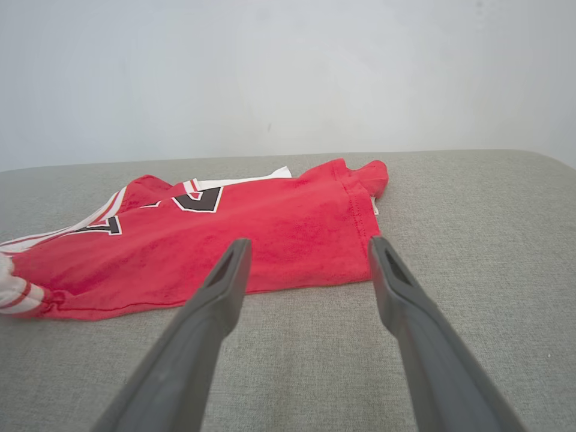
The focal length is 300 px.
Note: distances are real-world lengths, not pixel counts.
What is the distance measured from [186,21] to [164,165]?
0.959 feet

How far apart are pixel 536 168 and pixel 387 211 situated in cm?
26.0

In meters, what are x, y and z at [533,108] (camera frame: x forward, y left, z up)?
(0.541, -0.489, 0.218)

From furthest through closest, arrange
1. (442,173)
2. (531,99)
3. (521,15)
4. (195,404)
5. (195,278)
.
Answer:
(531,99)
(521,15)
(442,173)
(195,278)
(195,404)

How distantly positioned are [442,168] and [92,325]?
16.66 inches

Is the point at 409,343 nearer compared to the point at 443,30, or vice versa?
the point at 409,343

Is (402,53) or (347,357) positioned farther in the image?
(402,53)

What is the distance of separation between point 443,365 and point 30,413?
10.17 inches

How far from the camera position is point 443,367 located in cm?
5.8

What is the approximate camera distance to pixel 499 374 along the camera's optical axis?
0.162m

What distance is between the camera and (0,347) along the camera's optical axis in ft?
0.747

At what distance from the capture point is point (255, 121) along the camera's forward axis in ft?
2.112

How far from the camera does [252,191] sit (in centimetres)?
32.9

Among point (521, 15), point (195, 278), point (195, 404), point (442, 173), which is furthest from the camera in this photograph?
point (521, 15)

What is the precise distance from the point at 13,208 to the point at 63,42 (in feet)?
1.322

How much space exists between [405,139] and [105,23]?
620mm

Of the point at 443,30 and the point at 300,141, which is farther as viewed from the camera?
the point at 300,141

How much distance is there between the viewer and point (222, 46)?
0.582m

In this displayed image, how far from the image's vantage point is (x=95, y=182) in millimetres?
448

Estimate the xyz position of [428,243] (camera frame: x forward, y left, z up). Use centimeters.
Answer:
(25.7, -13.0, -2.5)

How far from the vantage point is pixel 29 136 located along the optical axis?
0.741 m

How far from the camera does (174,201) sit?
31.3cm

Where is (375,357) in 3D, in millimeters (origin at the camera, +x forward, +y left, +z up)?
(182, -58, -94)
